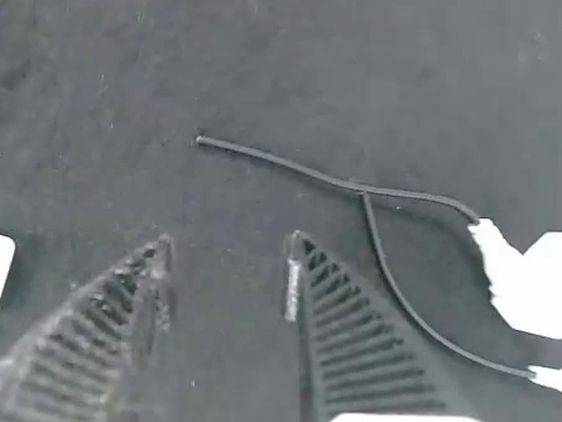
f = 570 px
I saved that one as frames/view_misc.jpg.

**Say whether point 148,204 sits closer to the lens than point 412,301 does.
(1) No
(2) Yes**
(2)

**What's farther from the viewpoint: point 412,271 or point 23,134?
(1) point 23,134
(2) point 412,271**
(2)

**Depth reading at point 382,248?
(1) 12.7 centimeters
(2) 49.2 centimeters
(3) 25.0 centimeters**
(3)

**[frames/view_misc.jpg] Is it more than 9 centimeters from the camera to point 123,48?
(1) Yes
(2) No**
(1)

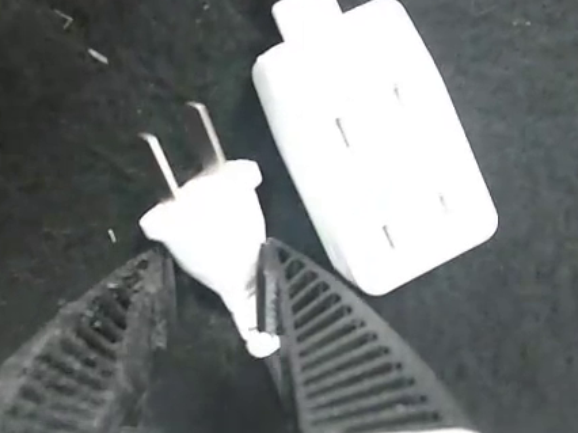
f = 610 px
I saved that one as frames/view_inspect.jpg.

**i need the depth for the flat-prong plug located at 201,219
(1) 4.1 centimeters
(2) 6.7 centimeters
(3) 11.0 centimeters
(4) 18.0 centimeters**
(3)

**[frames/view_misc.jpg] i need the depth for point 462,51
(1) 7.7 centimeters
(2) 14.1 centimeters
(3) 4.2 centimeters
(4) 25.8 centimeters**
(4)

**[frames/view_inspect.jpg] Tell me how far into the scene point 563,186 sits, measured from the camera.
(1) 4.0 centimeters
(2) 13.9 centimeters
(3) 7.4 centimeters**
(2)

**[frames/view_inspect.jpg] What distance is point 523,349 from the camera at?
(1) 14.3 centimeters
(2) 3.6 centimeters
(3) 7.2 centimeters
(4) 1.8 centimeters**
(1)

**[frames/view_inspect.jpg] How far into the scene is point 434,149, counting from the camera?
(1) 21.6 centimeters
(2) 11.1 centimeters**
(2)

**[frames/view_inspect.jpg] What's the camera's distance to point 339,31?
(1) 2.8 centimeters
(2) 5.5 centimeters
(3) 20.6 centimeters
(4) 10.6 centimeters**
(4)

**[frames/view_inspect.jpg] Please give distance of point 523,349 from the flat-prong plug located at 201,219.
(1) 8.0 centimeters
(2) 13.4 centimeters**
(1)

